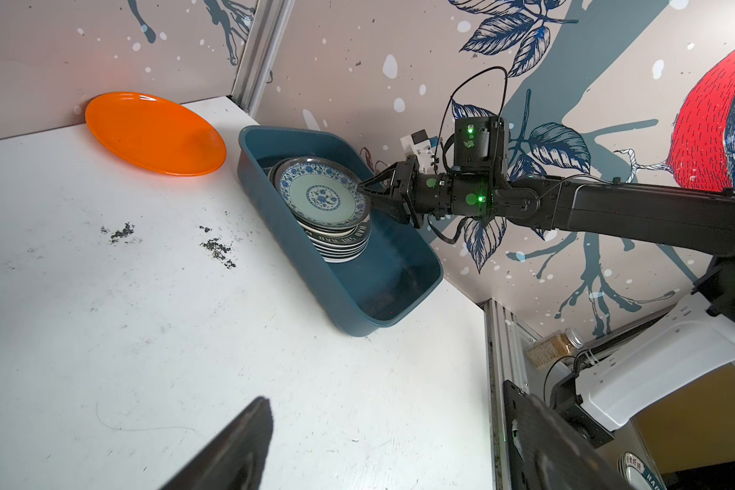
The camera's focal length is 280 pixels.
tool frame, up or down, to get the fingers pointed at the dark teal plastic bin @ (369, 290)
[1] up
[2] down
2
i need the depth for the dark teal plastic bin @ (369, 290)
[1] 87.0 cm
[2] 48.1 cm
2
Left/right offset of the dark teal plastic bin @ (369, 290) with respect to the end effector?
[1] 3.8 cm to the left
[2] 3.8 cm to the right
1
